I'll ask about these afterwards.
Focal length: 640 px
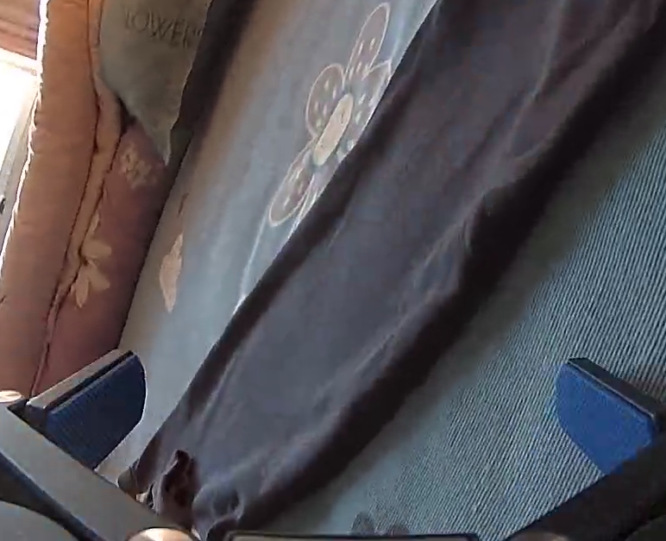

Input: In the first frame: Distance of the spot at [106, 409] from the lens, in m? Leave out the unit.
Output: 0.117
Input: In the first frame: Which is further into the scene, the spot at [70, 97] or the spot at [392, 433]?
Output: spot at [70, 97]
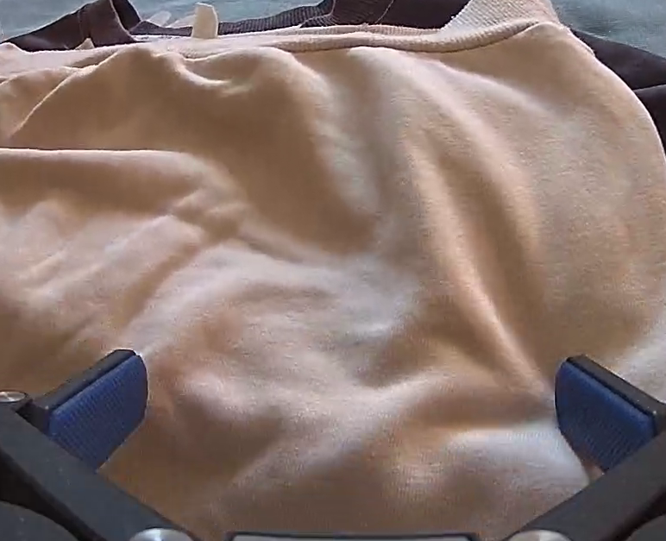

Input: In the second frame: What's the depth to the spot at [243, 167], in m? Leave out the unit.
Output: 0.201
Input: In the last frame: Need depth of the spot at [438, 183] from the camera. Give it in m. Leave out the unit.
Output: 0.175
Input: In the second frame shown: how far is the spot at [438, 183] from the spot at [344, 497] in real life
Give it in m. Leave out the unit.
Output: 0.087
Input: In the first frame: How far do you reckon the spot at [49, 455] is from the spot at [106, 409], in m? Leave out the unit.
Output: 0.045
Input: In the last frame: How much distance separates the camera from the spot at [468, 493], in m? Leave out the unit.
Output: 0.133
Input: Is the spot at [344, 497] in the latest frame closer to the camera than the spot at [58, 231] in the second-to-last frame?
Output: yes
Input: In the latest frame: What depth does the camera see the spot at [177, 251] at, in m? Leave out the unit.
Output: 0.185
